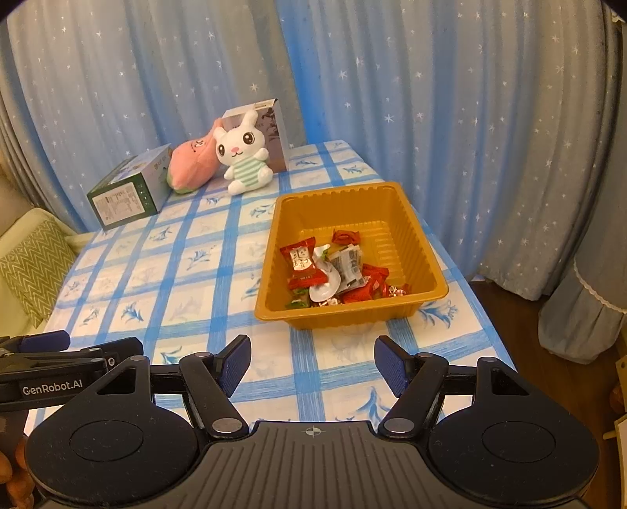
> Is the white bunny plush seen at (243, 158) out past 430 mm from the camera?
yes
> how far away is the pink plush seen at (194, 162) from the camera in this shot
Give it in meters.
0.697 m
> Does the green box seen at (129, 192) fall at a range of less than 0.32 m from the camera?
no
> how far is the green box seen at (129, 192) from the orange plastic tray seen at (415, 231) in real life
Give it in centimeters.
69.1 cm
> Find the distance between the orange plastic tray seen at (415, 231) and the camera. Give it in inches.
15.1 in
